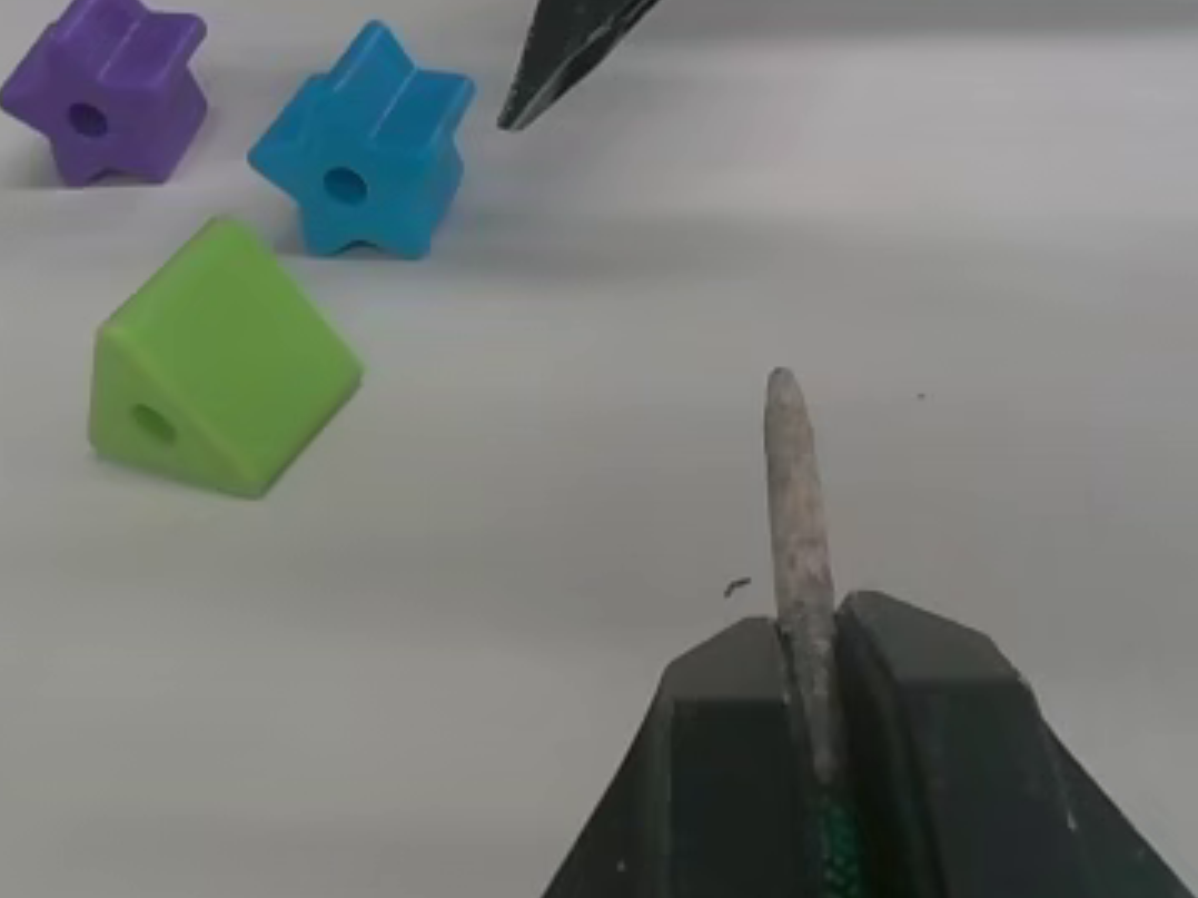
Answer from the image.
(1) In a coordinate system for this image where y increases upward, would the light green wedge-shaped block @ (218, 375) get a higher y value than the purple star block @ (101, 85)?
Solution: No.
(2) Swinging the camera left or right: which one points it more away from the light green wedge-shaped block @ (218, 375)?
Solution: Right.
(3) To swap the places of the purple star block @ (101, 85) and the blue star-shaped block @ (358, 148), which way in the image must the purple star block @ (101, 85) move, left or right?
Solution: Right.
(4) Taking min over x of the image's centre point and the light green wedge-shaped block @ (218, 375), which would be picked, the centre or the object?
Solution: The object.
